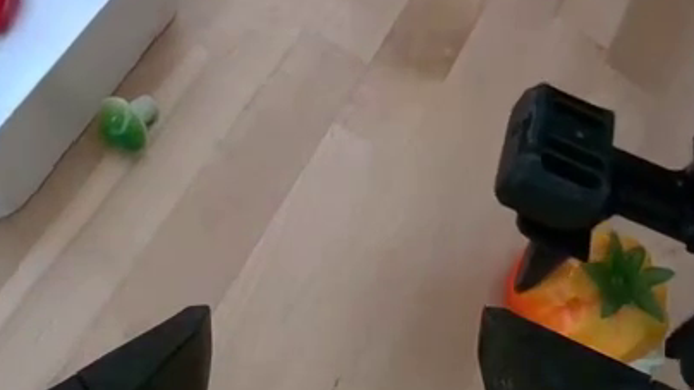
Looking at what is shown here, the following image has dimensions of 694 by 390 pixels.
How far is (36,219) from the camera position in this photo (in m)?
0.271

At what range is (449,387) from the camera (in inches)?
11.98

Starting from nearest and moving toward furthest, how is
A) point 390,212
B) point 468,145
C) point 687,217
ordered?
point 687,217, point 390,212, point 468,145

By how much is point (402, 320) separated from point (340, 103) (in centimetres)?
13.4

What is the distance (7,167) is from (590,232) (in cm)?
23.9

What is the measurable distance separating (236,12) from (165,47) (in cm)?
5.0

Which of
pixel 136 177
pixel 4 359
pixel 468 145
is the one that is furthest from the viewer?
pixel 468 145

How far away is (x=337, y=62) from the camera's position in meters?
0.354

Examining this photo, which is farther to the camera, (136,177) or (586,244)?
(136,177)

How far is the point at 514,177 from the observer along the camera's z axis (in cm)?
20.1

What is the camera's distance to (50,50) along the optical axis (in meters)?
0.299

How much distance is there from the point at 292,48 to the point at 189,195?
0.115 m

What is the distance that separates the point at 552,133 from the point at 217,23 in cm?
21.9

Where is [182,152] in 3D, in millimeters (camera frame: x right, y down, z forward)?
(-92, -24, 305)

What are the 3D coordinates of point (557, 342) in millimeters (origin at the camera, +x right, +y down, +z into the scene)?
(33, 24, 90)

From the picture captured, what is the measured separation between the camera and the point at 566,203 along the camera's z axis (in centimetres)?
20.0

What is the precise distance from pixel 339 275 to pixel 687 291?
0.232 meters

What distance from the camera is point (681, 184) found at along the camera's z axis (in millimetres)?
214

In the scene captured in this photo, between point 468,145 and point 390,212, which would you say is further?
point 468,145

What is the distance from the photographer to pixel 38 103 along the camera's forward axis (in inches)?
8.79

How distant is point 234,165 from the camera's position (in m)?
0.311

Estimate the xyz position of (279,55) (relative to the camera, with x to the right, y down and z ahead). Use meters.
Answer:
(-0.042, -0.084, 0.343)

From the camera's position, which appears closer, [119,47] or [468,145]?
[119,47]
